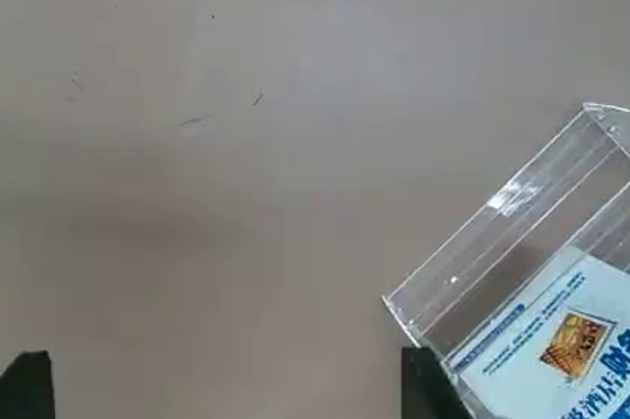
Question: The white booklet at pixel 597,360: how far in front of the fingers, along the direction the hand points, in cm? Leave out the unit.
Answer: 30.9

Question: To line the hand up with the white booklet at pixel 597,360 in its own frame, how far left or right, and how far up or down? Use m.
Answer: 0.279 to the right, then 0.158 down

